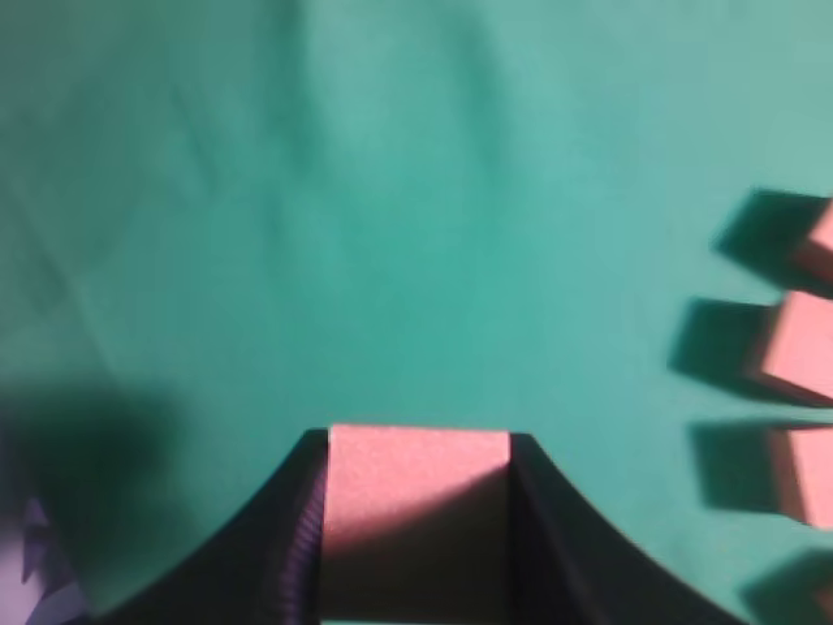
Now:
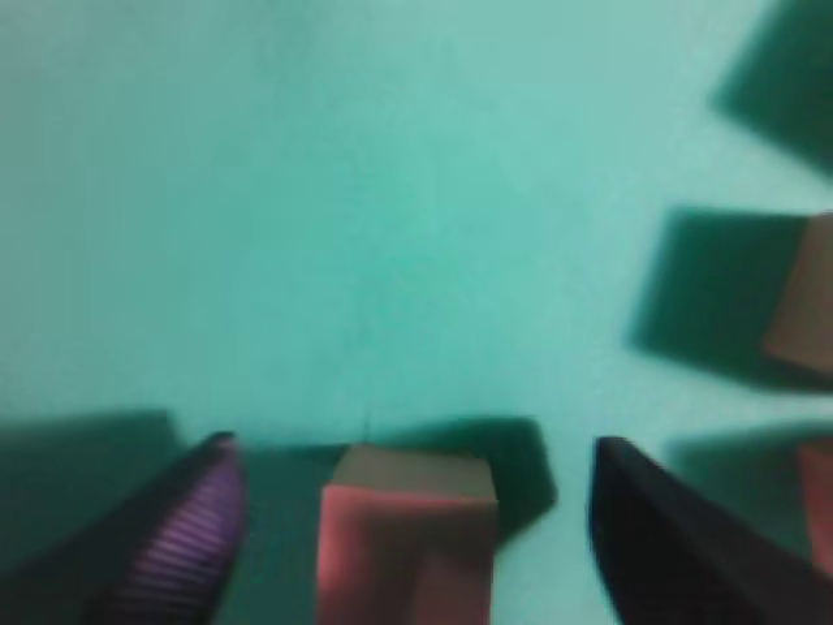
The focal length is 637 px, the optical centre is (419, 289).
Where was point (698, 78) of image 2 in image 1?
[698, 233]
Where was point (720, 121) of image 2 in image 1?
[710, 254]
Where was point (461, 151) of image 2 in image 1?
[572, 261]
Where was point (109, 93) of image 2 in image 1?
[398, 225]
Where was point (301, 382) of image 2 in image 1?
[480, 374]
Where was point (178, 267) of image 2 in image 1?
[423, 311]
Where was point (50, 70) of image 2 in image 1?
[371, 213]
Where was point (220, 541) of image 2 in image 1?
on the gripper
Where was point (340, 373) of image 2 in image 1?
[501, 370]
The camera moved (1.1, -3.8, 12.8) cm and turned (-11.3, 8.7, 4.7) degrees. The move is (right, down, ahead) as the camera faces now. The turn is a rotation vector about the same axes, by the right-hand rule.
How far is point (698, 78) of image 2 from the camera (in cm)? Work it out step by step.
In image 1: (698, 233)
Lens distortion: small
With the camera's turn undone = (698, 233) rotated by (11.3, -8.7, -4.7) degrees = (587, 90)
Shift in x = 587 − 698 = -111 px
Pixels from centre = 587 − 419 = 168 px
Depth = (focal length × move right − pixels from centre × move ahead) / shift = (637 × 1.1 − 168 × 12.8) / (-111) = (700.7 − 2150.4) / (-111) = -1449.7 / (-111) = 13.1 cm
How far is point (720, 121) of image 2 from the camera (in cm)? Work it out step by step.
In image 1: (710, 254)
Lens distortion: small
With the camera's turn undone = (710, 254) rotated by (11.3, -8.7, -4.7) degrees = (598, 111)
Shift in x = 598 − 720 = -122 px
Pixels from centre = 598 − 419 = 179 px
Depth = (focal length × move right − pixels from centre × move ahead) / shift = (637 × 1.1 − 179 × 12.8) / (-122) = (700.7 − 2291.2) / (-122) = -1590.5 / (-122) = 13.0 cm
